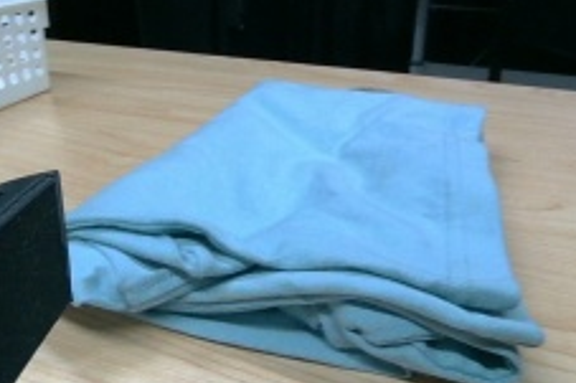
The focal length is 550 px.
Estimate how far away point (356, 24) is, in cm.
220.4
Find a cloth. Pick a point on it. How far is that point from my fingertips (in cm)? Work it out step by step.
Where the fingertips would meet: pixel (316, 201), depth ≈ 11.2 cm
Cloth: pixel (333, 221), depth ≈ 22.2 cm
Forward = object depth − fingertip depth = 22.2 − 11.2 = 11.0 cm
Right of the fingertips ≈ 1.5 cm
Down from the fingertips ≈ 1.5 cm
Distance = √(forward² + right² + down²) = √(11.0² + 1.5² + 1.5²) = 11.2 cm
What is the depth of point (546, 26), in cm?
84.2
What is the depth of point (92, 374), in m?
0.191
